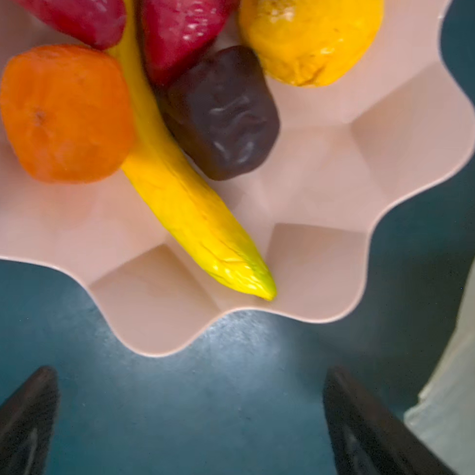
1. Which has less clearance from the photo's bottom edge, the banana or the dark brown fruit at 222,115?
the banana
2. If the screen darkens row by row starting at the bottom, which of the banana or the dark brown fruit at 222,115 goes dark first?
the banana
